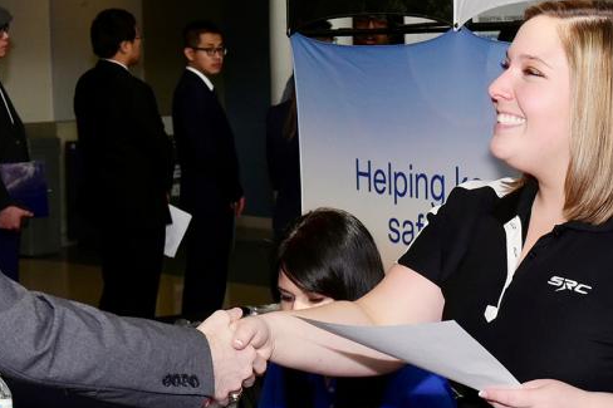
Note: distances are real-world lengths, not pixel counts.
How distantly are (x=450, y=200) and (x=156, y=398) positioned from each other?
67 centimetres

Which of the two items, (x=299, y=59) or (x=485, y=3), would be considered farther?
(x=299, y=59)

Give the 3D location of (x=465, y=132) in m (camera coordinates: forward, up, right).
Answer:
(4.37, 0.21, 0.47)

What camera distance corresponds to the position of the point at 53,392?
414cm

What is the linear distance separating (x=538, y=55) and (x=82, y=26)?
11918 millimetres

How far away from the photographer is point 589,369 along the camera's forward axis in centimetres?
202

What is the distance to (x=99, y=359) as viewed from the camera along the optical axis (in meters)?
1.86

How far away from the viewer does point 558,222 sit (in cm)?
215

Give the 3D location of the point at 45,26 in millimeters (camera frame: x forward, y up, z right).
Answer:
(13423, 1598, -2352)

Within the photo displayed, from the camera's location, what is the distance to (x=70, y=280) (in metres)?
10.8

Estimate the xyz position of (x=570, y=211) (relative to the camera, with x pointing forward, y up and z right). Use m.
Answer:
(2.11, -0.01, 0.38)

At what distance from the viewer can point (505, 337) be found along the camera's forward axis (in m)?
2.11

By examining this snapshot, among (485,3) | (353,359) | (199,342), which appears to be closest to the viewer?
(199,342)

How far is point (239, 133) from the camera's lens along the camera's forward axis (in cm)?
1439

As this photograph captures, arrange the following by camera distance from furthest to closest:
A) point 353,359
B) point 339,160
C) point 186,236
point 186,236, point 339,160, point 353,359

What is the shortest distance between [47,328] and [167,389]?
0.21 m

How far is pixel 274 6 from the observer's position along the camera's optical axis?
7.53 m

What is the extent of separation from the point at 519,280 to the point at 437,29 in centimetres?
264

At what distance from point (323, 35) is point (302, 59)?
0.11m

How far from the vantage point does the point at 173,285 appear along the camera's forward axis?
10.1 metres

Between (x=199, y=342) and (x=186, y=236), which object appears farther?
(x=186, y=236)

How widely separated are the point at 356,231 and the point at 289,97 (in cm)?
408

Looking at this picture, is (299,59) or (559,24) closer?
(559,24)
